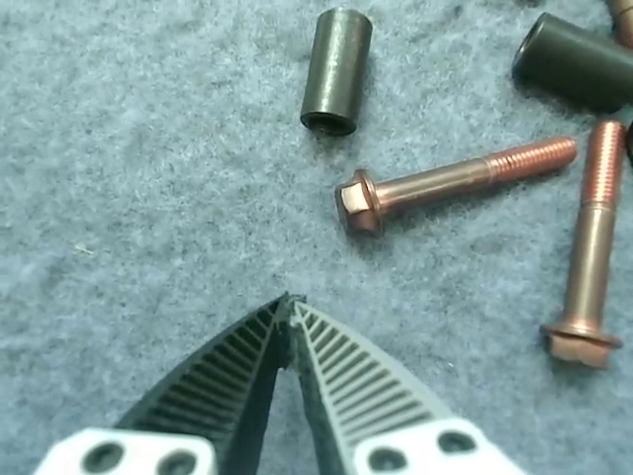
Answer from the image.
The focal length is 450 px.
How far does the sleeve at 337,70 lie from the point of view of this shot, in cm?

13.3 centimetres

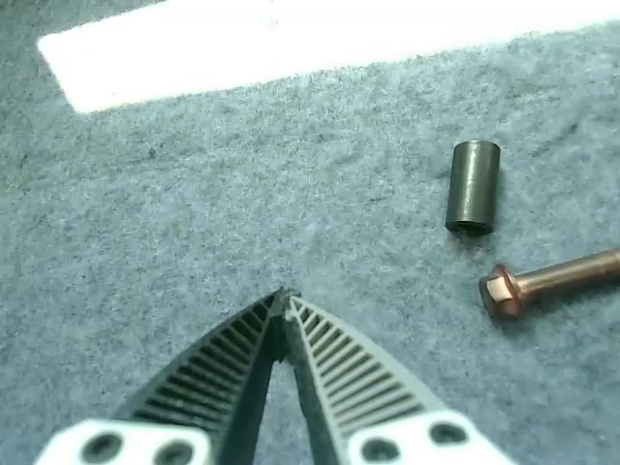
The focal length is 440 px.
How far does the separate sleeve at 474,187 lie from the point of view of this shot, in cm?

16.5 centimetres

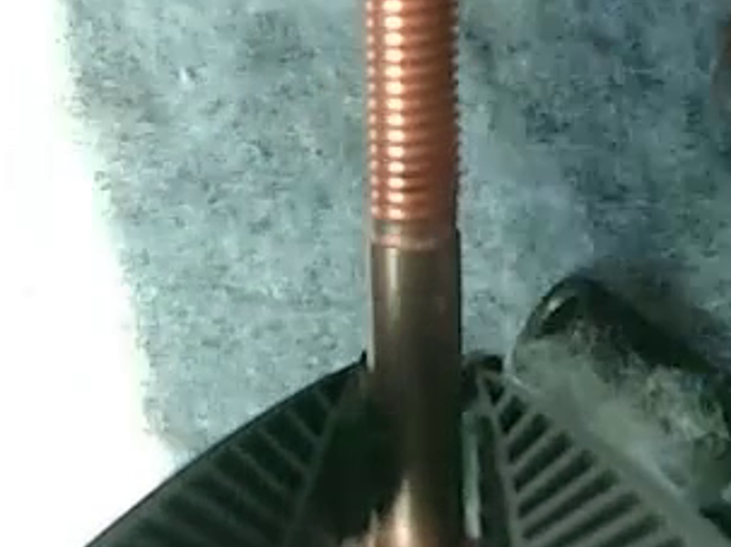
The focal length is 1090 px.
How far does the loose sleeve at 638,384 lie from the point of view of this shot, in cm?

15.9 centimetres

